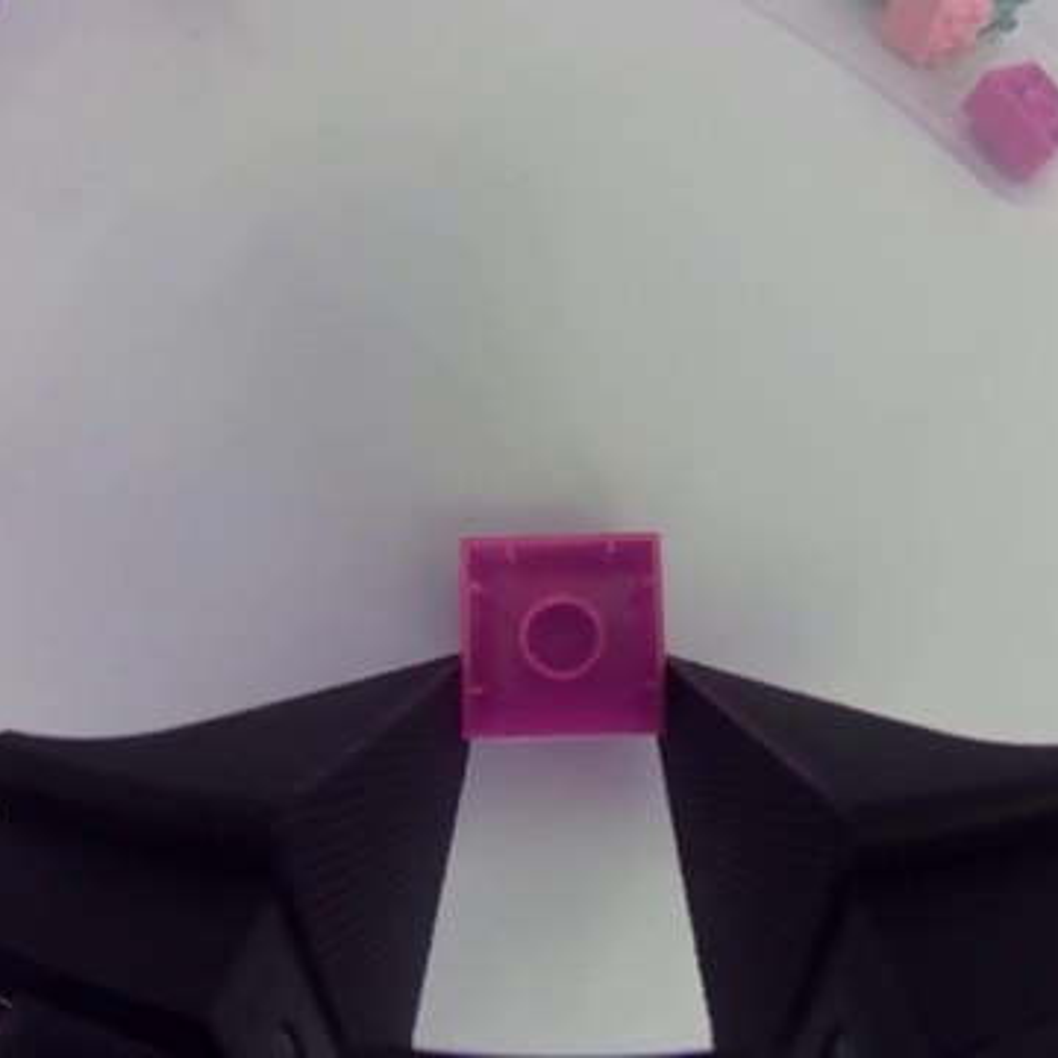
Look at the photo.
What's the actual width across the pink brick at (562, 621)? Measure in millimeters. Approx. 30 mm
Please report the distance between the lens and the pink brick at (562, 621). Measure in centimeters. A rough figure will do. Approx. 10 cm
